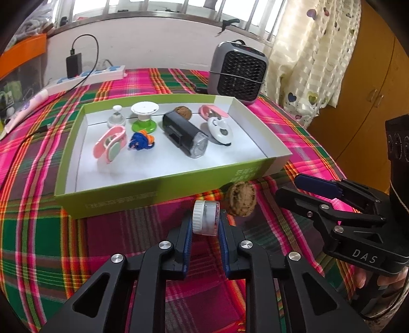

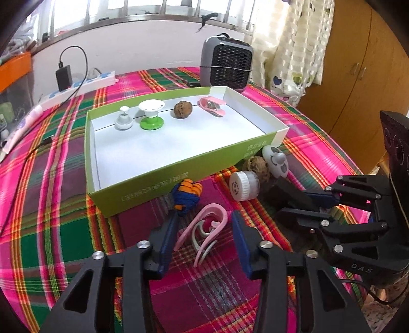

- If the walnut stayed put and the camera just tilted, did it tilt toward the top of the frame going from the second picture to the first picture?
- yes
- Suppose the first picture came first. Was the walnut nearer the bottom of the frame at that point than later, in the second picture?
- yes
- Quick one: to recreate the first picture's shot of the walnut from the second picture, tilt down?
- no
